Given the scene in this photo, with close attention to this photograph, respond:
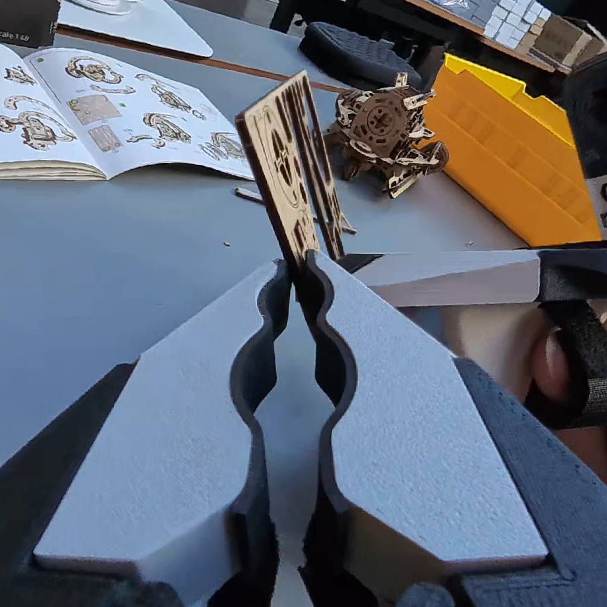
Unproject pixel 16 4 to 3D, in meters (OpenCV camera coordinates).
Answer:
(-0.196, -0.205, 0.368)

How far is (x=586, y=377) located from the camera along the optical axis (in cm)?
17.1

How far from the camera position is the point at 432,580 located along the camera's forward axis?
0.206 ft

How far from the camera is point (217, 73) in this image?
53.4 cm

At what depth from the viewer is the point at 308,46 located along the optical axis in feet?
2.435

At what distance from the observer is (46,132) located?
0.991 ft

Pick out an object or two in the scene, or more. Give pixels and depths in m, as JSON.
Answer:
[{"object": "part-built wooden model", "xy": [385, 132], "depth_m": 0.461}, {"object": "sheet", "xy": [289, 155], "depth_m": 0.150}, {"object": "yellow bin", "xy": [511, 149], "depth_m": 0.558}]

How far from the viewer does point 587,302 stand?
17.6 centimetres

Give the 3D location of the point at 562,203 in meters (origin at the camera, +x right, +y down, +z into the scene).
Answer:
(0.260, -0.098, 0.529)

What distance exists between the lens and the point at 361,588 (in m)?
0.185

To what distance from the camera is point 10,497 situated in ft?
0.236
